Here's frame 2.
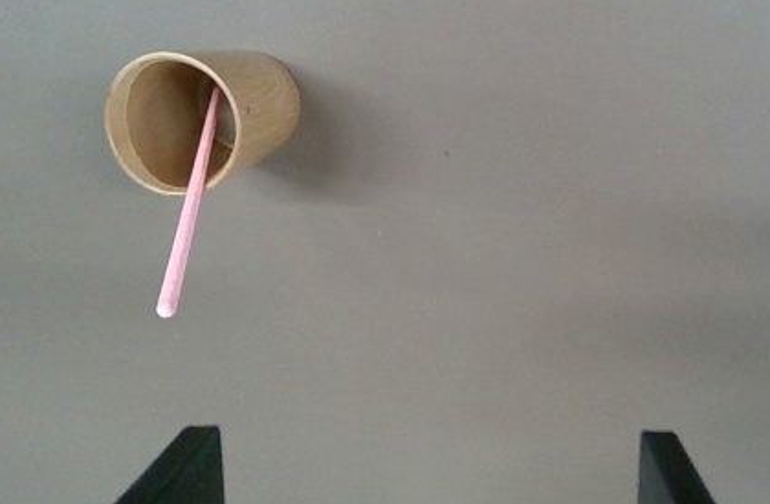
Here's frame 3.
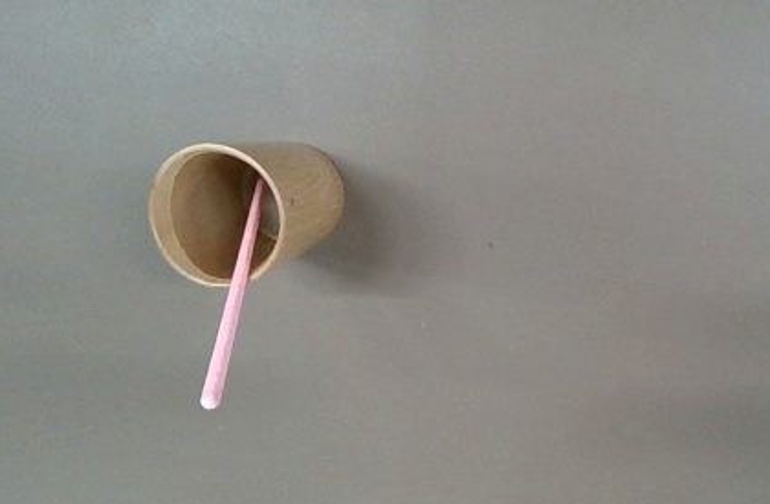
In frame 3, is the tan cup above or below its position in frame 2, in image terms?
Below
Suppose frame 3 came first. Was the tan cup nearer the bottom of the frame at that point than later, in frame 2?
Yes
